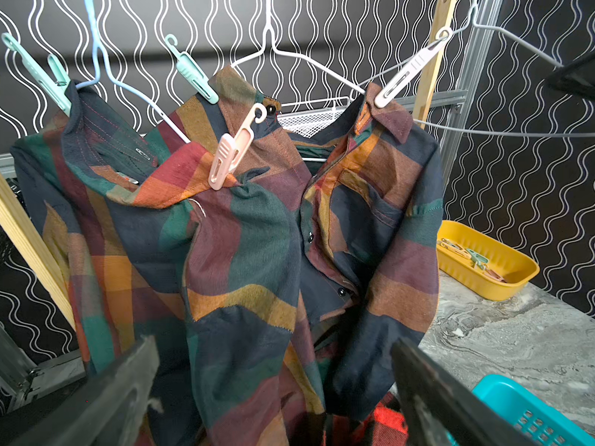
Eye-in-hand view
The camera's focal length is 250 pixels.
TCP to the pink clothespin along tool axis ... 11.5cm.
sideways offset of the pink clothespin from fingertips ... Left 2.9cm.
